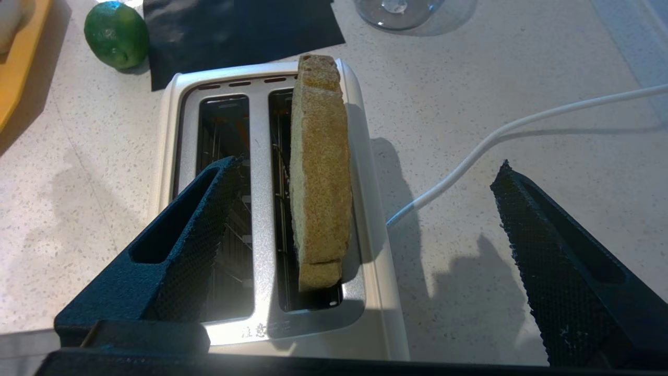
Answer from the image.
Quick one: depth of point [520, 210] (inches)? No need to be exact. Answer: 4 in
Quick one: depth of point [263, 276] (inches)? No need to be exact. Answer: 7 in
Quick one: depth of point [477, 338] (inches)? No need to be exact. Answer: 12 in
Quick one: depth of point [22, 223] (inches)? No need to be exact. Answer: 14 in
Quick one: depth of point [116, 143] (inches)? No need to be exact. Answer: 15 in
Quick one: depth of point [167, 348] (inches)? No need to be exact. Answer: 2 in
